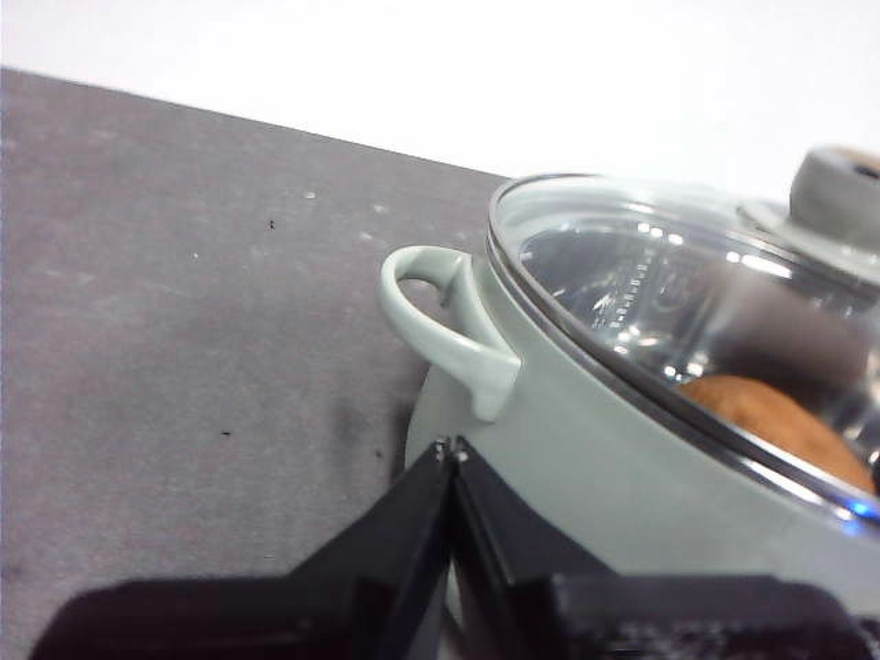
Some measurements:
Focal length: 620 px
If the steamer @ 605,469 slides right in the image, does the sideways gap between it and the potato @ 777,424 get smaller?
yes
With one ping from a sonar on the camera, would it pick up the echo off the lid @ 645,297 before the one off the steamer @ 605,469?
no
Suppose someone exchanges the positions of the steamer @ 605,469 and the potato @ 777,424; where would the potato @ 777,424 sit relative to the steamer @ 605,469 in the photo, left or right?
left
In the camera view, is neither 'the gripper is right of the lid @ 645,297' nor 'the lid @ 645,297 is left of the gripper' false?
no
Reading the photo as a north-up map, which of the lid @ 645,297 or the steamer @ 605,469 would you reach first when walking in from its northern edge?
the lid
